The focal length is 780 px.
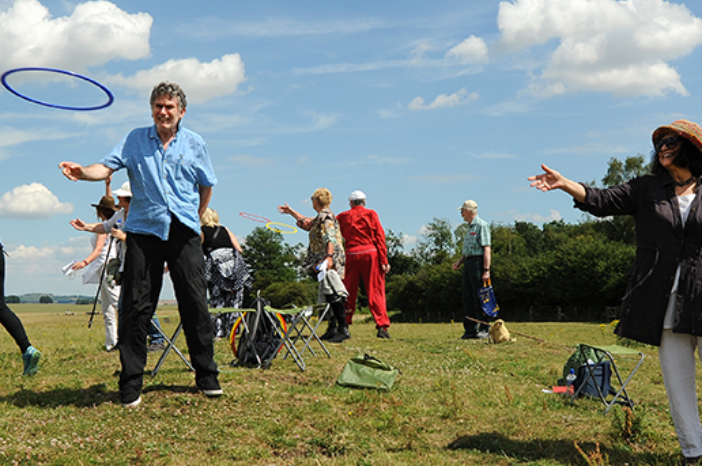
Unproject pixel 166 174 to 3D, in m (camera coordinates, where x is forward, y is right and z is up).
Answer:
(6.64, -1.58, 0.50)

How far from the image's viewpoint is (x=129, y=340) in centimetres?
653

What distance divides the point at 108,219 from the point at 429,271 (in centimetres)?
4221

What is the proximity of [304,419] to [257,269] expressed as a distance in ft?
167

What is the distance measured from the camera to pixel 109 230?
34.2 feet

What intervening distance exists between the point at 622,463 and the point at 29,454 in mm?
4031

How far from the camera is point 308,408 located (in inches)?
260

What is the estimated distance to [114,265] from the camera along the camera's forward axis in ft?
35.0

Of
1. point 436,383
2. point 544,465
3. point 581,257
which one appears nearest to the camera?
point 544,465

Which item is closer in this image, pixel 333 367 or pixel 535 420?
pixel 535 420

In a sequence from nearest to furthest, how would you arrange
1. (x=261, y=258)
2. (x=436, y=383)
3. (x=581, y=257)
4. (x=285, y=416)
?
1. (x=285, y=416)
2. (x=436, y=383)
3. (x=581, y=257)
4. (x=261, y=258)

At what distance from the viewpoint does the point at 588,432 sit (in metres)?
6.32

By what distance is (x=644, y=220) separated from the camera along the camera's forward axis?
5.58 m

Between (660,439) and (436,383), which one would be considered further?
(436,383)

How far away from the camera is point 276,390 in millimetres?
7396

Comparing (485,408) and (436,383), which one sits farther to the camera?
(436,383)

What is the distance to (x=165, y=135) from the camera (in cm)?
678

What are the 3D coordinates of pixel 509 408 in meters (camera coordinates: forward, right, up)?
(7.18, 1.43, -1.60)

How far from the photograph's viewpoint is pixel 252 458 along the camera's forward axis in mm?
5263

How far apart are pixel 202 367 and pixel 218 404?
1.39 feet

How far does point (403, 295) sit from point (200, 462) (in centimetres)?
4810

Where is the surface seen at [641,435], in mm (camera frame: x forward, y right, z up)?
(6188, 2252, -1579)

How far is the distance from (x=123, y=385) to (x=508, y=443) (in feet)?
10.3
